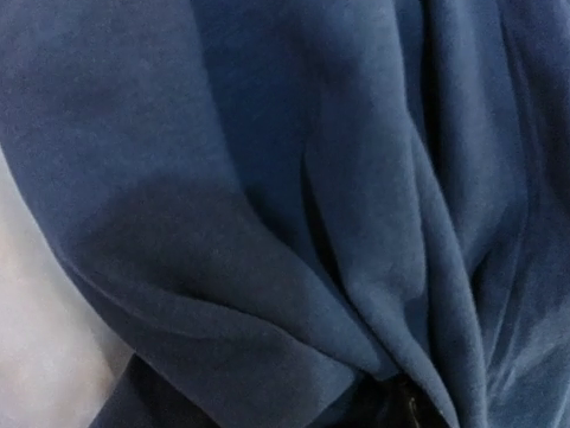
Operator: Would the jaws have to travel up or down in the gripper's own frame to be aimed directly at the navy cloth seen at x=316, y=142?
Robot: up
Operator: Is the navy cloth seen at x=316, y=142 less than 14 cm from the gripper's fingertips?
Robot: yes
